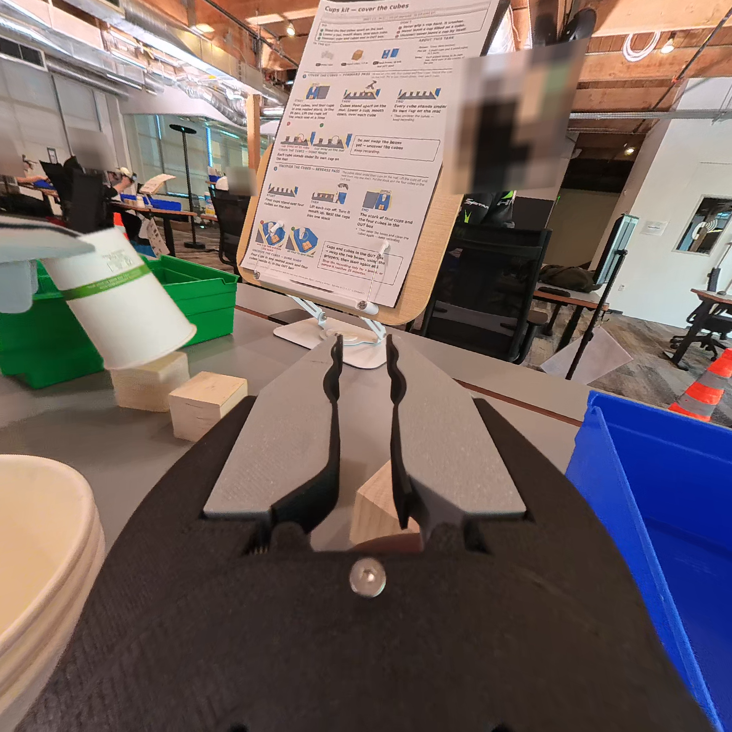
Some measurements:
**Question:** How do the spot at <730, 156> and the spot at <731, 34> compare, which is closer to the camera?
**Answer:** The spot at <731, 34>

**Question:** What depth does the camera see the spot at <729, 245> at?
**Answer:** About 4.69 m

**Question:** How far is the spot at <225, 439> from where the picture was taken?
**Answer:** About 0.08 m

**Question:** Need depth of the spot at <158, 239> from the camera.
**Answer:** About 3.81 m

